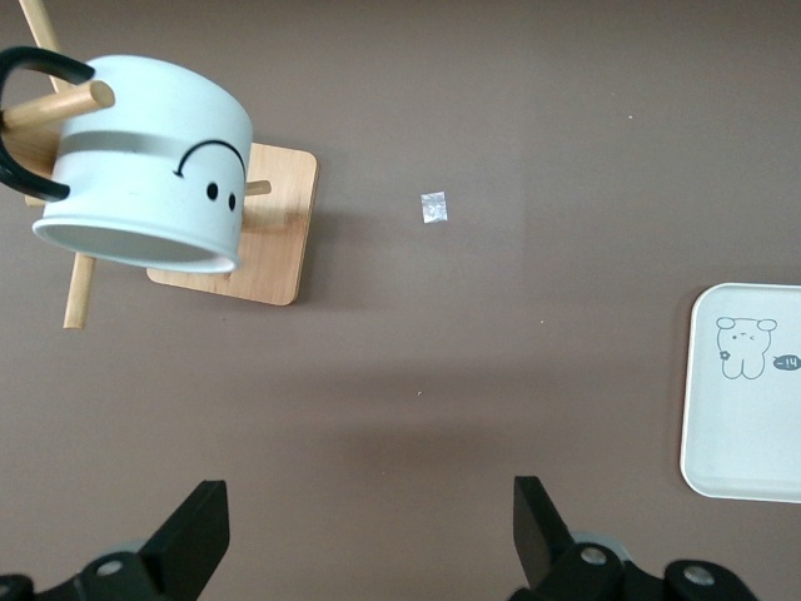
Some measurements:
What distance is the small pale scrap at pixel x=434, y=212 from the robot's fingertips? 372 millimetres
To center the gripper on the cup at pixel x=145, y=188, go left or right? left
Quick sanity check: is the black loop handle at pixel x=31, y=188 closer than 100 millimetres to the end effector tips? no
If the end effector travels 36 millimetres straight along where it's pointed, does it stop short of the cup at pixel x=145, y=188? yes
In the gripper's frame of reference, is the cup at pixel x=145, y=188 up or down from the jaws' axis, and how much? up 110 millimetres
